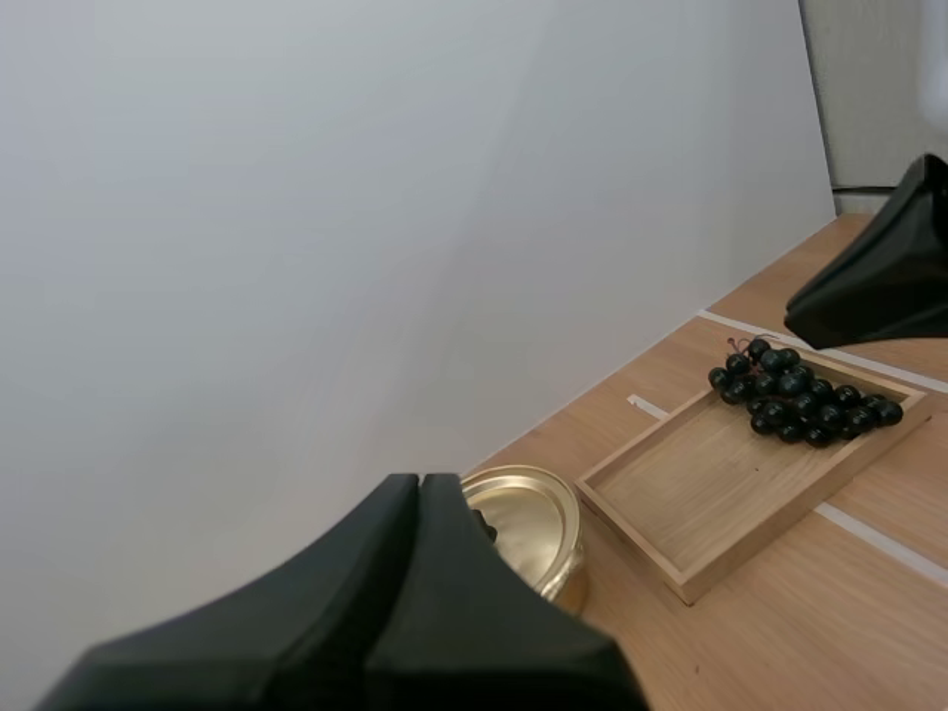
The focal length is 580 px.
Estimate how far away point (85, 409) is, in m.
0.51
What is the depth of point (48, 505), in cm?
52.1
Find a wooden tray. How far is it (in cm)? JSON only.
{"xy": [699, 492], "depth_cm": 50.0}
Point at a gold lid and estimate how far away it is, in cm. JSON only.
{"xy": [531, 507], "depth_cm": 48.5}
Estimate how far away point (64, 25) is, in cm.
42.5
